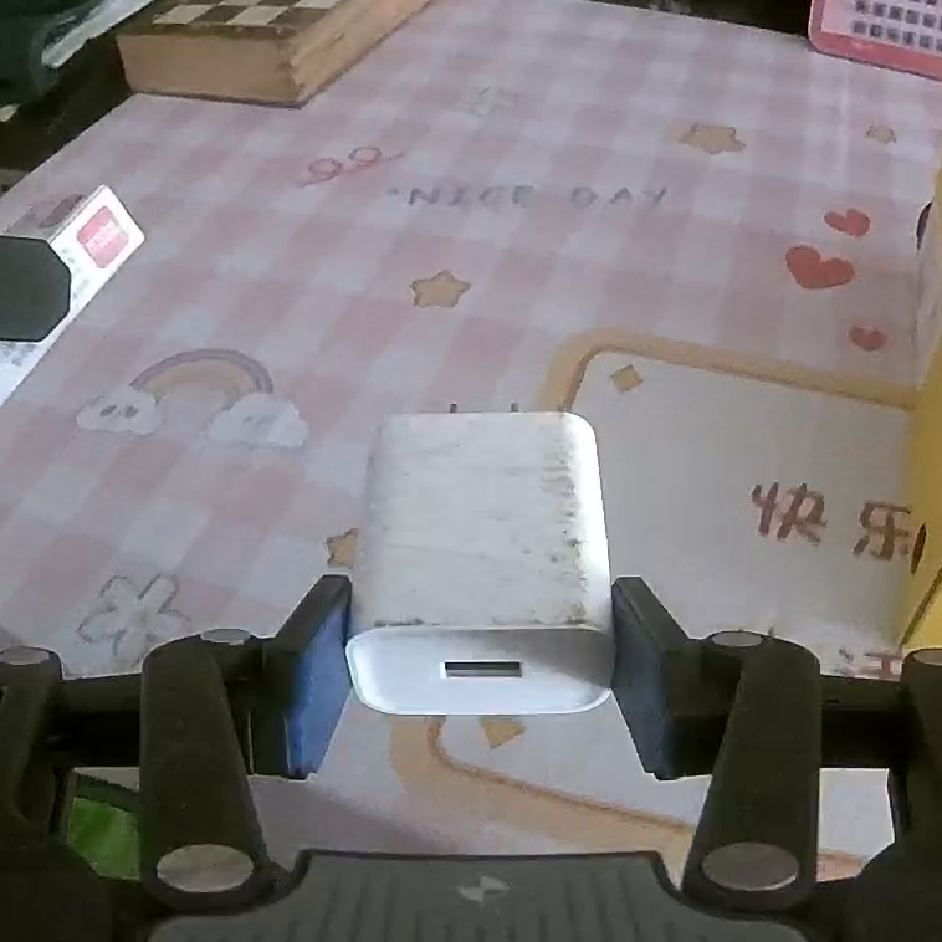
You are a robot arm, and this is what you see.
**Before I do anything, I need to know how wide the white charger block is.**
0.037 meters

